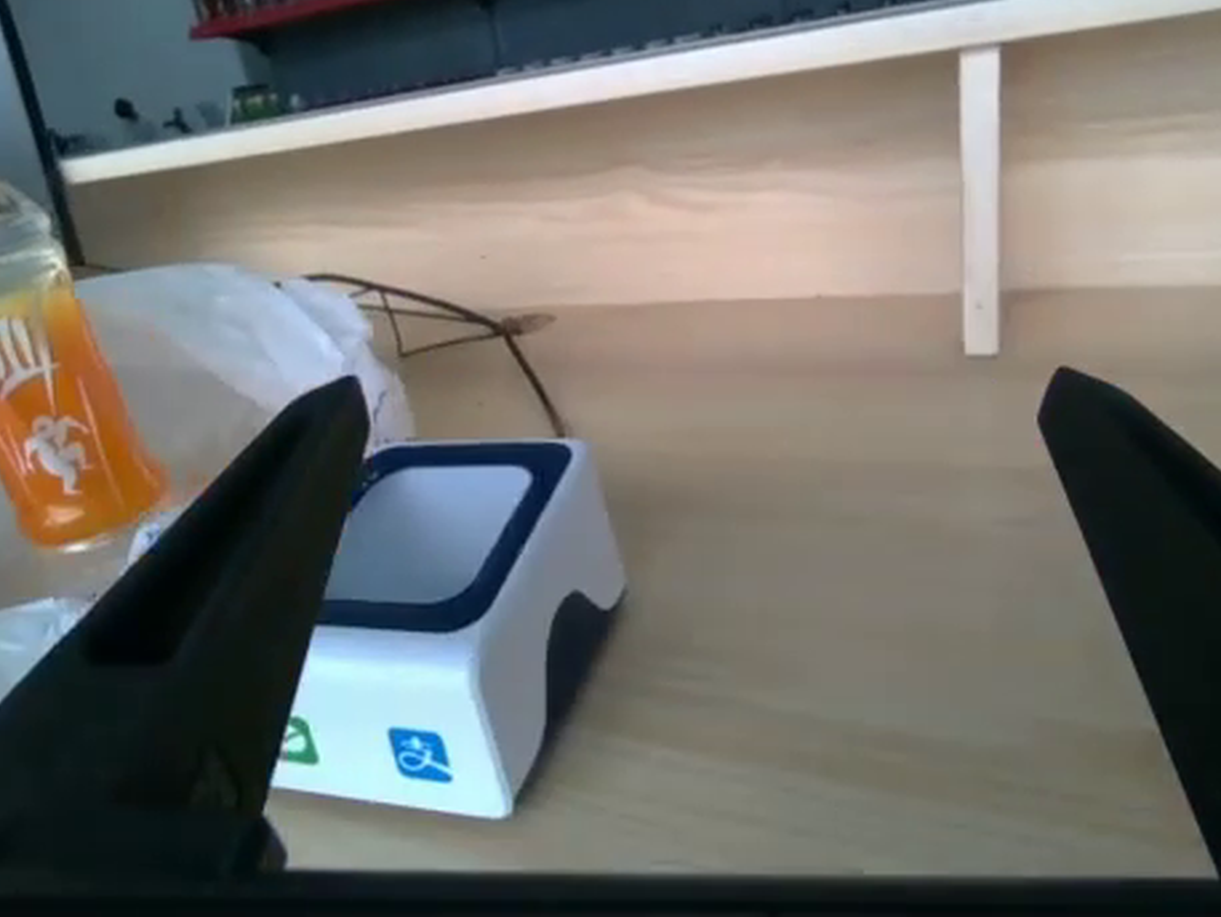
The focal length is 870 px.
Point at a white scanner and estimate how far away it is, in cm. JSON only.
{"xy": [451, 625], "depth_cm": 24.3}
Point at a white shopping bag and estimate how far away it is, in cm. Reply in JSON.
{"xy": [225, 318], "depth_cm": 50.5}
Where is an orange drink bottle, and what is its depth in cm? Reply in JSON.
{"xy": [11, 331], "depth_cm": 39.4}
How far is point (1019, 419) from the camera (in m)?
0.391
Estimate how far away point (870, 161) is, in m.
0.524
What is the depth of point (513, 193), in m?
0.646
